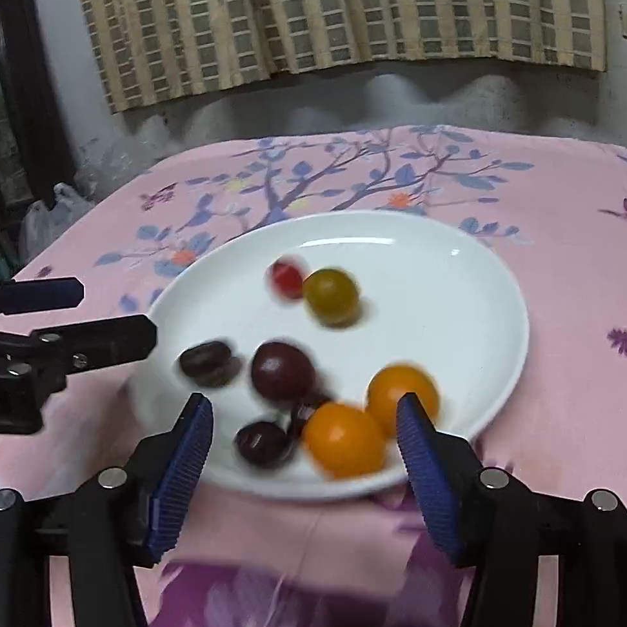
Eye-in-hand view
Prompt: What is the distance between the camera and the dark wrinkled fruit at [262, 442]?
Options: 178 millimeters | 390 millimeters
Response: 178 millimeters

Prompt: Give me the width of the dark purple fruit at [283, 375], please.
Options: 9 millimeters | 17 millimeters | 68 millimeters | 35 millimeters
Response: 35 millimeters

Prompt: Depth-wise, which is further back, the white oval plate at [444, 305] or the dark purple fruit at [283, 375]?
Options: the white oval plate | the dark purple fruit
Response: the white oval plate

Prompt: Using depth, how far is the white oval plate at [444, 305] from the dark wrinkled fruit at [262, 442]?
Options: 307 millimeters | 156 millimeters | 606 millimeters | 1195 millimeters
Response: 156 millimeters

